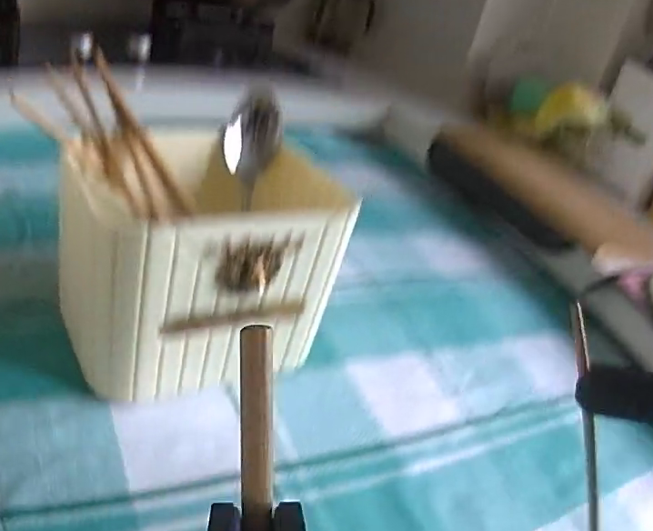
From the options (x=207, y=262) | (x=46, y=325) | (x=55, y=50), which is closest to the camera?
(x=207, y=262)

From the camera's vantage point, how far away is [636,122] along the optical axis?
93.0cm

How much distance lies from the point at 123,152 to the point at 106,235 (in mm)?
110

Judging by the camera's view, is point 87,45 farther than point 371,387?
Yes

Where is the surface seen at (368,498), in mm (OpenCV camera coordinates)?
(28, 137, 313)

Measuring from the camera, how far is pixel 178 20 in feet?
2.89

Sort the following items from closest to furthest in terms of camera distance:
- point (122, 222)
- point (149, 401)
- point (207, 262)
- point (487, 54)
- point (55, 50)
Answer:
point (122, 222) < point (207, 262) < point (149, 401) < point (55, 50) < point (487, 54)

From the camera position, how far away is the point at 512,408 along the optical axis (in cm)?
42.9

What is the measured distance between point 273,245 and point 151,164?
4.19 inches

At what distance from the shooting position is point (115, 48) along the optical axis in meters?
0.79

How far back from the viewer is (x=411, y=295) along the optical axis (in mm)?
523

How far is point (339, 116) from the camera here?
849 millimetres

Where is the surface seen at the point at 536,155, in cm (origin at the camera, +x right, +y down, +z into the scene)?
(34.0, -18.8, 86.1)

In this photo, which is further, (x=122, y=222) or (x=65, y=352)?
(x=65, y=352)

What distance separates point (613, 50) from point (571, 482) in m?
0.90

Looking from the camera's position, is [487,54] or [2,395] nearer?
[2,395]

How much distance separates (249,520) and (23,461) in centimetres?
21.6

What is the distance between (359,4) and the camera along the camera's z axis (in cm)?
122.0

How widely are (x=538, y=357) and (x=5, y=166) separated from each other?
0.58 m

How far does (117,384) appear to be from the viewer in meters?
0.31

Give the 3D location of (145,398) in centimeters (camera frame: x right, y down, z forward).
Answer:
(-10.9, 7.9, 32.0)

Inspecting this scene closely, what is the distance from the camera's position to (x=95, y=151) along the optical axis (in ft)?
1.09

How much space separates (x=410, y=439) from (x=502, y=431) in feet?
0.28
